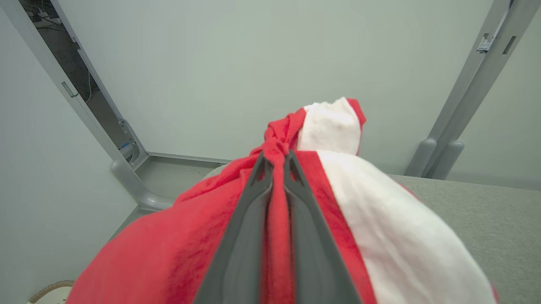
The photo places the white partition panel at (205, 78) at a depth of 55.3 centimetres.
